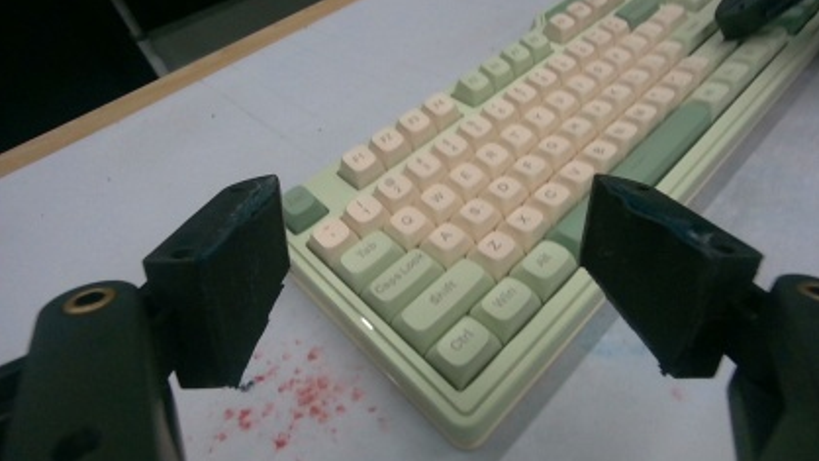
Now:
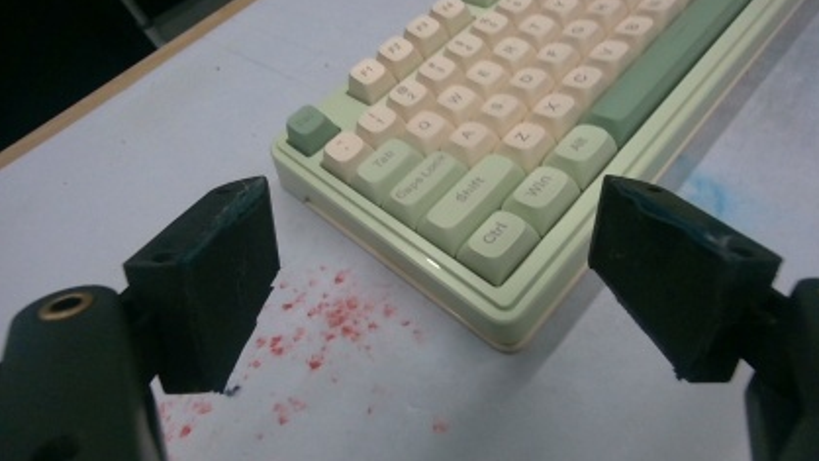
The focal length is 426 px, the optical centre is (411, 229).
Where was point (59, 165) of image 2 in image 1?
[39, 195]
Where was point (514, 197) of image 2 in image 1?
[482, 305]
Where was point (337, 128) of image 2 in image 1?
[326, 209]
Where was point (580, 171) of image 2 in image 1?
[542, 287]
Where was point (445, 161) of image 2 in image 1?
[423, 260]
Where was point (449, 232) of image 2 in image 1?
[421, 334]
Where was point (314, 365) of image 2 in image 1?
[280, 444]
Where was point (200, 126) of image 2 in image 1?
[190, 174]
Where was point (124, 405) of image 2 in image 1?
on the gripper
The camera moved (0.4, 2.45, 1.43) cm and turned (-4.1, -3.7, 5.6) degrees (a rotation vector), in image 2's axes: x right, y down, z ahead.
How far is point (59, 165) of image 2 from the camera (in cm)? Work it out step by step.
Same point in image 1: (39, 195)
Lens distortion: small
With the camera's turn undone = (39, 195) rotated by (4.1, 3.7, -5.6) degrees = (80, 200)
Shift in y = 200 - 165 = 35 px
Pixels from centre = 200 - 229 = -29 px
Depth = (focal length * move down - pixels from centre * move ahead) / shift = (426 * 2.45 - (-29) * 1.43) / 35 = (1043.7 - (-41.47)) / 35 = 1085.17 / 35 = 31.0 cm
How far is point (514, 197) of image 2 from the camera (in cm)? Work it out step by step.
Same point in image 1: (482, 305)
Lens distortion: small
With the camera's turn undone = (482, 305) rotated by (4.1, 3.7, -5.6) degrees = (515, 266)
Shift in y = 266 - 197 = 69 px
Pixels from centre = 266 - 229 = 37 px
Depth = (focal length * move down - pixels from centre * move ahead) / shift = (426 * 2.45 - 37 * 1.43) / 69 = (1043.7 - 52.91) / 69 = 990.79 / 69 = 14.4 cm
